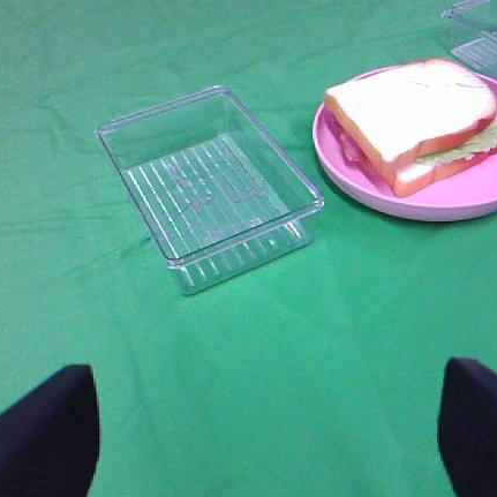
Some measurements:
[request] How wide is the bread @ column 411, row 112 from the gripper's point of view? No need to be exact. Answer in a sentence.
[reply] The bread @ column 411, row 112 is approximately 0.13 meters in width.
[request] What's the range from the camera to the bread @ column 411, row 112? No need to be exact. Answer in a sentence.
[reply] Looking through the camera, the bread @ column 411, row 112 is about 0.51 meters away.
[request] Estimate how far from the lens the plate is. No need to be exact. Answer in a sentence.
[reply] Along the camera's viewing axis, the plate is 0.50 meters out.
[request] I need the actual distance from the plate @ column 488, row 187 to the bread @ column 411, row 112, not the on-screen one. No need to be exact. Answer in a sentence.
[reply] The distance separating the plate @ column 488, row 187 and the bread @ column 411, row 112 is roughly 0.09 meters.
